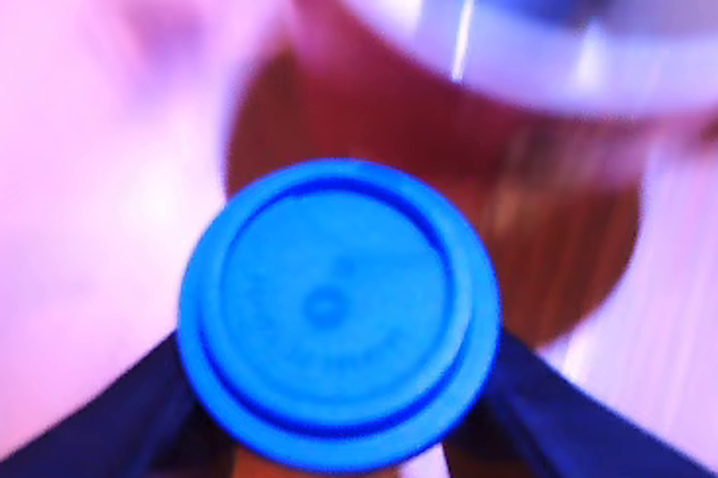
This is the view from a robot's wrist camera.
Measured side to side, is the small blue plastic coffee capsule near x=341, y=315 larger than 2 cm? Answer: Yes.
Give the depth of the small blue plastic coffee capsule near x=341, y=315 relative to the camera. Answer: 8.8 cm.
